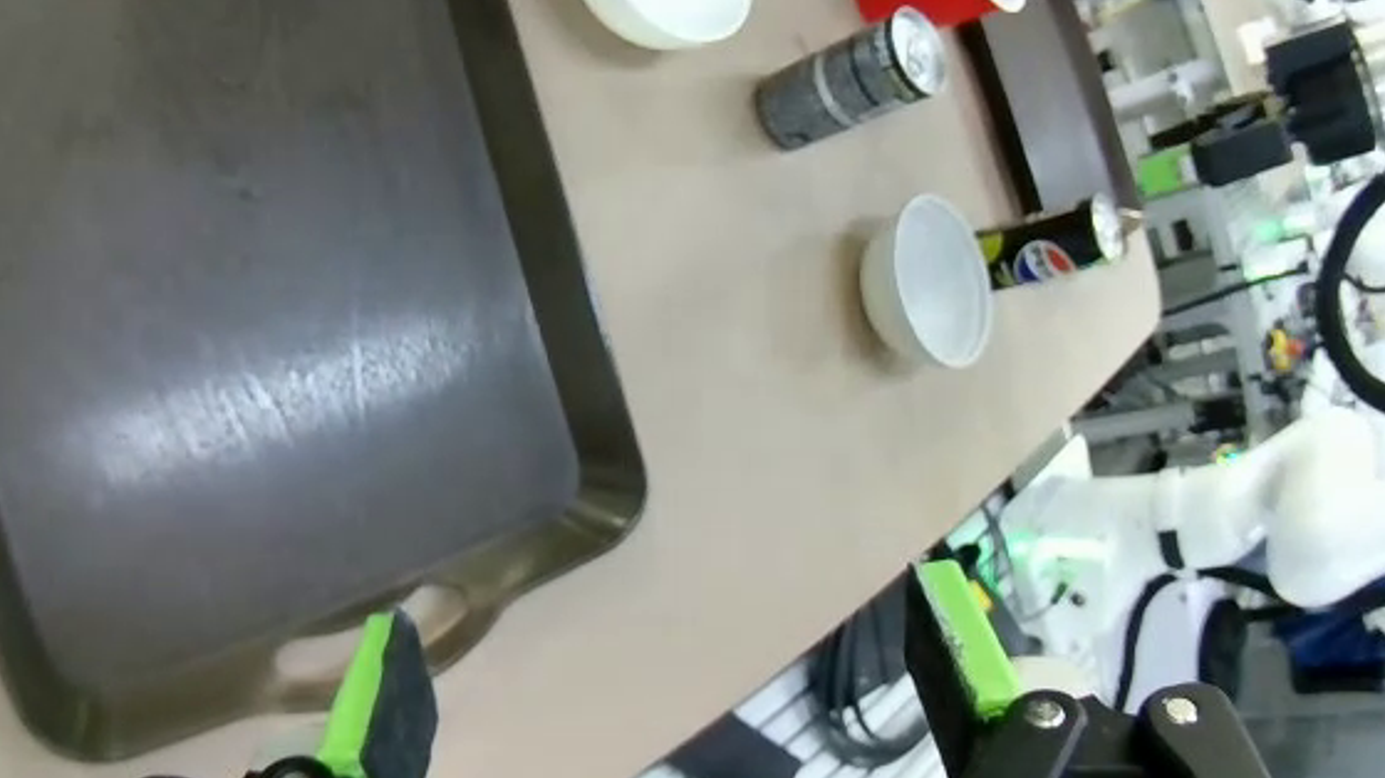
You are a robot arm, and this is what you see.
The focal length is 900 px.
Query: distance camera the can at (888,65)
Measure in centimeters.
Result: About 49.0cm.
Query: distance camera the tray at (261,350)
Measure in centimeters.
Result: About 35.1cm.
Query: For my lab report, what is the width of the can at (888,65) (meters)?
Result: About 0.047m.
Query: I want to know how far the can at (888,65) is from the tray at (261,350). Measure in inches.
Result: About 14.4in.
